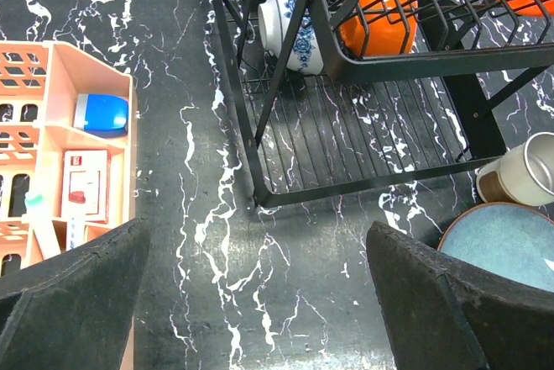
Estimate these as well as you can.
- For reaching the dish rack seen at (x=378, y=124), does the orange bowl seen at (x=387, y=34) go up or down in the picture? Return JSON.
- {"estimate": "down"}
- In which horizontal direction in the image should the gripper be moved to line up with the orange bowl seen at (x=387, y=34)? Return JSON.
- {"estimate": "right"}
- Is the dish rack seen at (x=378, y=124) currently to the left of your hand? Return JSON.
- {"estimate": false}
